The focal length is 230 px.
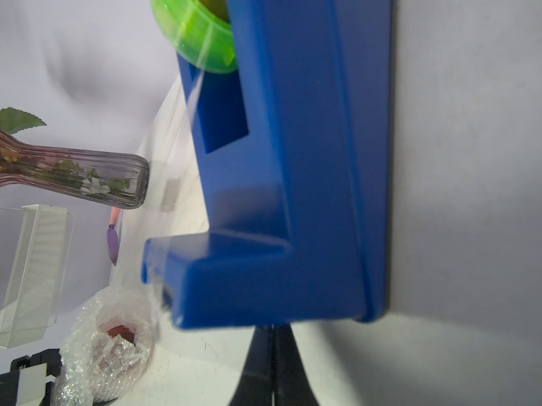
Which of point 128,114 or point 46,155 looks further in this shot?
point 128,114

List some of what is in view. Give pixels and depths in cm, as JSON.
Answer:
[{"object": "green roll", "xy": [195, 36], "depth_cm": 6.9}, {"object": "wine bottle", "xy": [122, 332], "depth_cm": 27.2}]

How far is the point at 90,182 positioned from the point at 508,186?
505 mm

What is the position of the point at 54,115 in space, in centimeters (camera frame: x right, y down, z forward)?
(-50.4, -18.9, 52.4)

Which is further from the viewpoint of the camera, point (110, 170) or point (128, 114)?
point (128, 114)

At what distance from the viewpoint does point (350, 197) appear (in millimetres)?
67

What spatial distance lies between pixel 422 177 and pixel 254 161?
0.172 ft

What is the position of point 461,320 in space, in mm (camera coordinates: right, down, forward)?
(50, 29, 61)

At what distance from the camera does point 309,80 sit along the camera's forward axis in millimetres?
60

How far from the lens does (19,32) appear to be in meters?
0.34

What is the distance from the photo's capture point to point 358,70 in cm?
6.7

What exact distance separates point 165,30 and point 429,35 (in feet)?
0.28

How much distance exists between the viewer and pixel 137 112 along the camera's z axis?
1.677ft

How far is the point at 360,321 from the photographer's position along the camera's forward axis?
78 mm

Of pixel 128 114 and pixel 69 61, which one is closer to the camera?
pixel 69 61

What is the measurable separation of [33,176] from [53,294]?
0.49 metres

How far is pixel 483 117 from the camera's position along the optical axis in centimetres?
6.0

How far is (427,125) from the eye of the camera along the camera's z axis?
71 millimetres
